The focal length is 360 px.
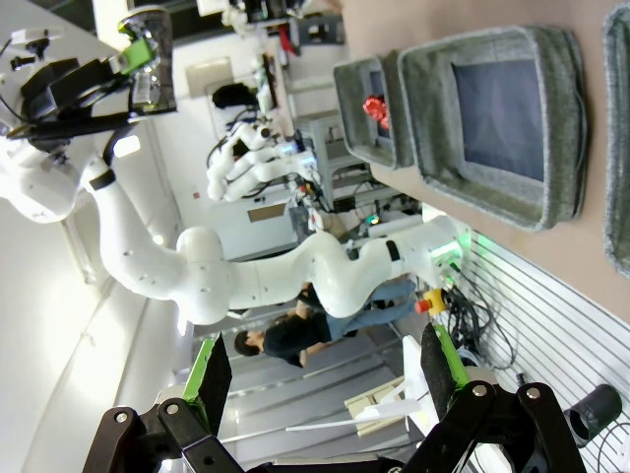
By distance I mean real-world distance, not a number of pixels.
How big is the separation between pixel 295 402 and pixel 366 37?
4008 millimetres

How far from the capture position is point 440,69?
1.646 ft

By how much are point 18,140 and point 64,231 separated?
238.5cm

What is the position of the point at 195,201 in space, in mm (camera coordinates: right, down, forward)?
(-2117, -777, 6211)

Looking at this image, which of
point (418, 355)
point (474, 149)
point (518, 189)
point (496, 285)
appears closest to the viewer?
point (518, 189)

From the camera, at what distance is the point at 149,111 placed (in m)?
0.307

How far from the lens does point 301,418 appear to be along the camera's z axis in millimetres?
3786

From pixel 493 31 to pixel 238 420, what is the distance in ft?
14.239

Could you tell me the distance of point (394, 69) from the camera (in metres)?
0.569

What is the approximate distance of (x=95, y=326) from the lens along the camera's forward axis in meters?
2.335

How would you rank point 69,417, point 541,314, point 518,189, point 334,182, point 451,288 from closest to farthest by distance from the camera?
point 518,189
point 541,314
point 451,288
point 69,417
point 334,182

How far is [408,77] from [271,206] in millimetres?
3149

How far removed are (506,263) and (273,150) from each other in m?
1.907

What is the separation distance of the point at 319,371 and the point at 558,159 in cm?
432.6

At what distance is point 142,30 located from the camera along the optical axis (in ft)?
0.877

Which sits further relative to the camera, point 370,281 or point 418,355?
point 418,355

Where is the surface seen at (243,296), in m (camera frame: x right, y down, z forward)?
(-0.157, 0.115, 0.796)

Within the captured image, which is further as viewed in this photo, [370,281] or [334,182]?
[334,182]

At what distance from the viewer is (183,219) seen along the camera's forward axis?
622.3cm

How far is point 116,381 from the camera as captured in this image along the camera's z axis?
2.383 m

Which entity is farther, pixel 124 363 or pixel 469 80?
pixel 124 363

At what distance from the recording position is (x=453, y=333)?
1.002m

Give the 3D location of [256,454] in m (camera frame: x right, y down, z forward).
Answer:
(-0.605, 2.224, 3.349)
